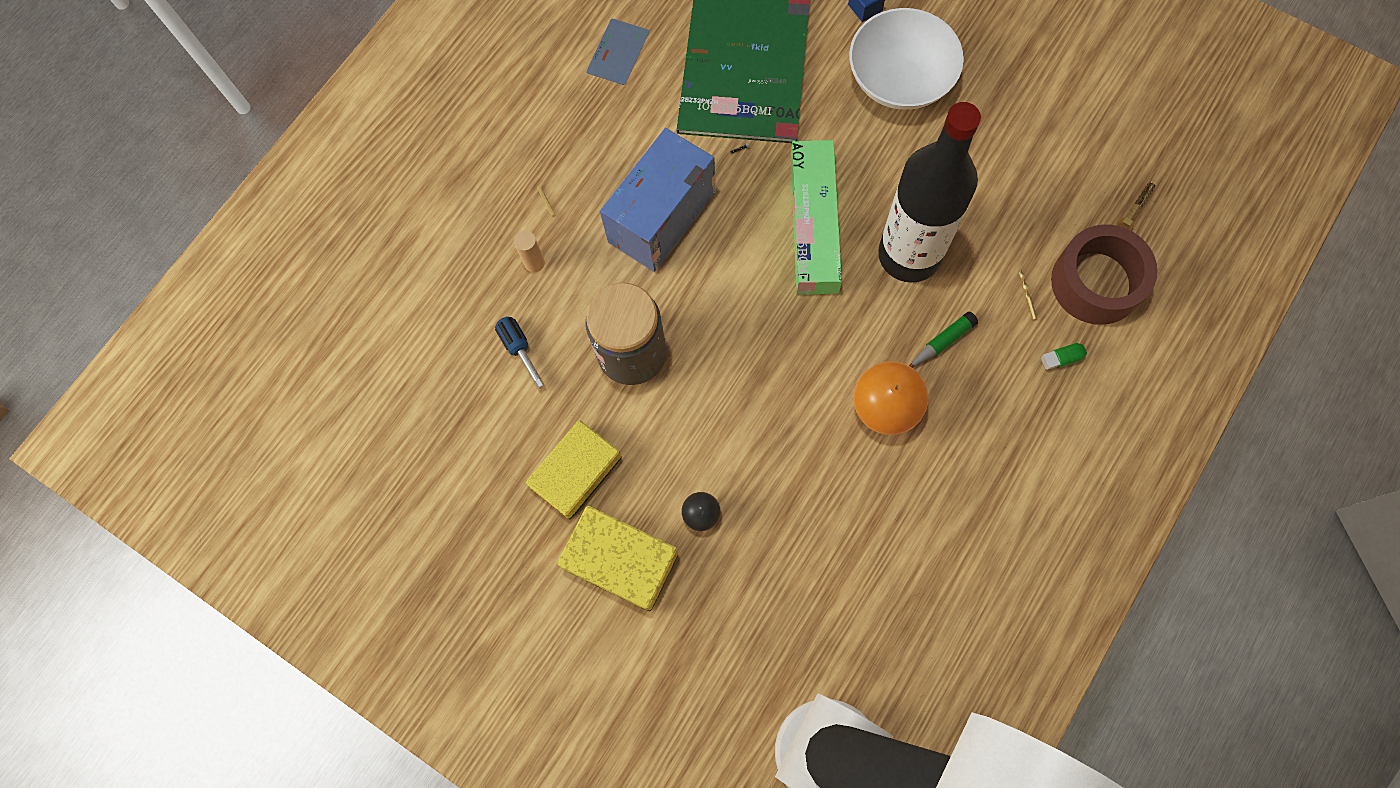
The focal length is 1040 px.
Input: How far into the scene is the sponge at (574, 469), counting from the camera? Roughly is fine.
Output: about 115 centimeters
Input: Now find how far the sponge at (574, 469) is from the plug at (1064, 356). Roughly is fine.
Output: about 57 centimeters
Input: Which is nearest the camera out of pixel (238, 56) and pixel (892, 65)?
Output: pixel (892, 65)
